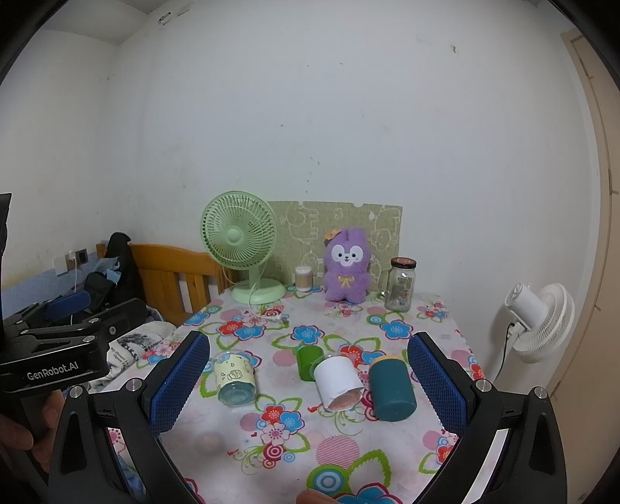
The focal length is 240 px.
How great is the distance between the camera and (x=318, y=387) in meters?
0.339

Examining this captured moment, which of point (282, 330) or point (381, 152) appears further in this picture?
point (381, 152)

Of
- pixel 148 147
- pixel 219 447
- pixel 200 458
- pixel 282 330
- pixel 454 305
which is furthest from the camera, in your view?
pixel 148 147

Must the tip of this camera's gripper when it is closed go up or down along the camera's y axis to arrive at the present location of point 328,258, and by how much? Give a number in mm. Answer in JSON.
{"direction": "up", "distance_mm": 57}

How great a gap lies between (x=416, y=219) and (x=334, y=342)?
45.9 cm

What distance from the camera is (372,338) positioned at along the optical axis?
0.518 metres

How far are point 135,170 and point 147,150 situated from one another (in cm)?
12.0

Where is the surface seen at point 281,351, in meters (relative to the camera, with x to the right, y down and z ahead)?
(-0.056, 0.179, 0.476)

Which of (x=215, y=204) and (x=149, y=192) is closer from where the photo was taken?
(x=215, y=204)

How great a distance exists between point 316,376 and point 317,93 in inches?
31.08

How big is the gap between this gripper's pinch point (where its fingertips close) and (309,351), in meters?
0.294

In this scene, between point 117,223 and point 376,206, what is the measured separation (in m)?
1.236

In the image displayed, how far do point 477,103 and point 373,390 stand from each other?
2.986 feet

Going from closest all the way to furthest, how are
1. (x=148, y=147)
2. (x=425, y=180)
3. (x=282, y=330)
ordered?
(x=282, y=330)
(x=425, y=180)
(x=148, y=147)

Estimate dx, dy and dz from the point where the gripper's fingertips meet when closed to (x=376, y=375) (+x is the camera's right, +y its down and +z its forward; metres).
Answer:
(0.108, 0.137, 0.210)

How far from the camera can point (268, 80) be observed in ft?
2.105

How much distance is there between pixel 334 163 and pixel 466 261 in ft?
1.794

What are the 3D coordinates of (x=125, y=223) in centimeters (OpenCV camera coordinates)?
(-91.5, -21.2, 92.9)

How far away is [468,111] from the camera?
538 millimetres

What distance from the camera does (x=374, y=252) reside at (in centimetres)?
74.5

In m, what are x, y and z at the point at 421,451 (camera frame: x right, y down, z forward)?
(0.156, 0.256, 0.226)

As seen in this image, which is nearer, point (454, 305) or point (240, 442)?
point (240, 442)

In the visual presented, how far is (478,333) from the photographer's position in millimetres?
731

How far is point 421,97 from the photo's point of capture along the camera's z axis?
1.862 ft

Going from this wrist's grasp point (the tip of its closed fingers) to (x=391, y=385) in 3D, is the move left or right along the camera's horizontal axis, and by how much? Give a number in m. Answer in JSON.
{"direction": "right", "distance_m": 0.121}

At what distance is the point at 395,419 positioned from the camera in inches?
11.18

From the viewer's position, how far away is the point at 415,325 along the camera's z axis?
0.554 m
